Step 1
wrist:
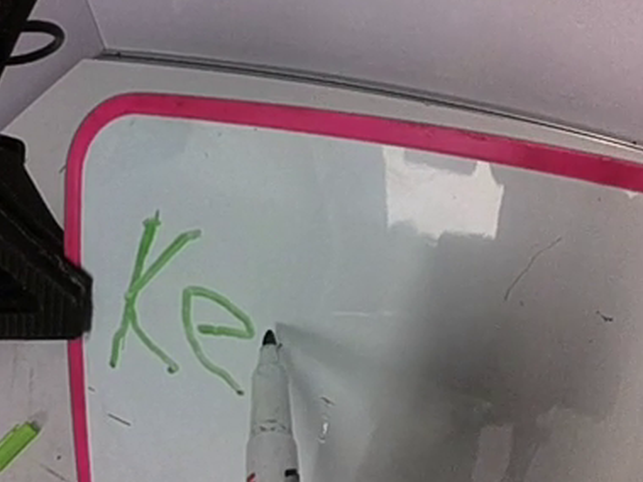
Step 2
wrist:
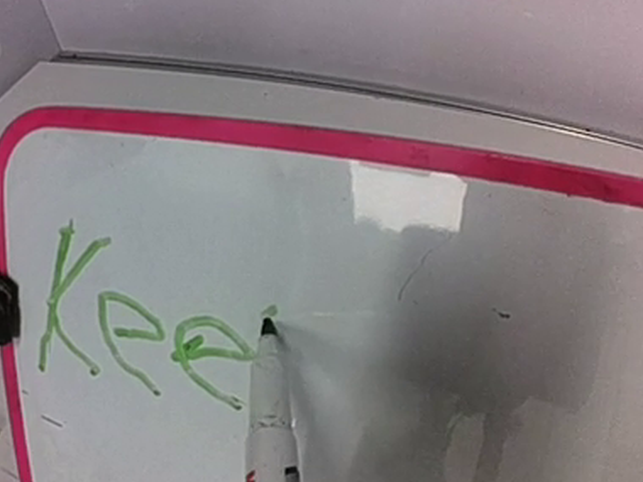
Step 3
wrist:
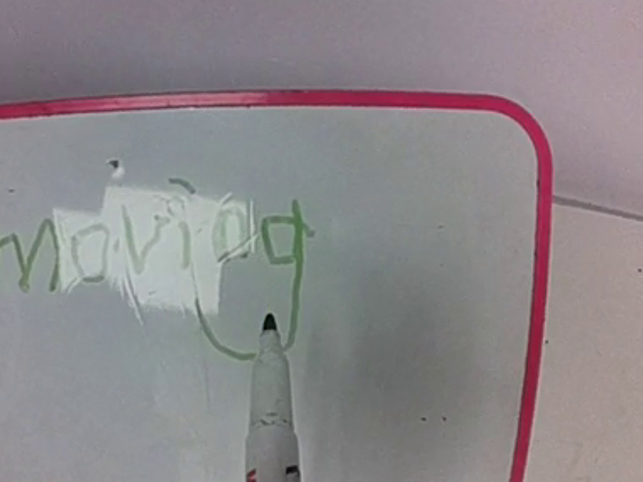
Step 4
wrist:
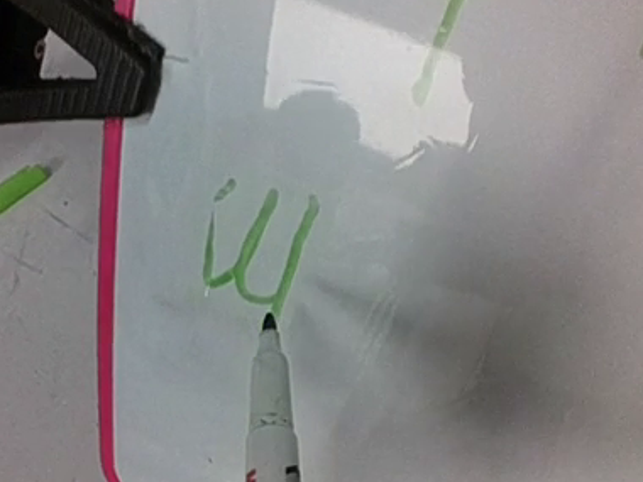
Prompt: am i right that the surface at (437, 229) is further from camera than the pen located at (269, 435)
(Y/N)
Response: Y.

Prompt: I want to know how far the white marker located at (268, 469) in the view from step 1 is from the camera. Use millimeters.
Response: 102 mm.

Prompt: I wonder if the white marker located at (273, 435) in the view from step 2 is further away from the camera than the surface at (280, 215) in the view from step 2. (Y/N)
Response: N.

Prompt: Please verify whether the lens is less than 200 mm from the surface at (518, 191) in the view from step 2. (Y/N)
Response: Y.

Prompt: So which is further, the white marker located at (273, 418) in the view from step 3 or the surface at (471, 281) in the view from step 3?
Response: The surface at (471, 281) in the view from step 3.

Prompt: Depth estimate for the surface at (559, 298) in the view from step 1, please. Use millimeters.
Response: 120 mm.

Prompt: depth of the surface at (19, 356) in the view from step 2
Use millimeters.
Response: 163 mm.

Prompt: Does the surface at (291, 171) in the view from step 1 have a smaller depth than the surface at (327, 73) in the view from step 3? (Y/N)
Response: Y.

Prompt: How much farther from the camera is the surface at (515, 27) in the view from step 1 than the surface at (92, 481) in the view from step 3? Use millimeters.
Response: 296 mm.

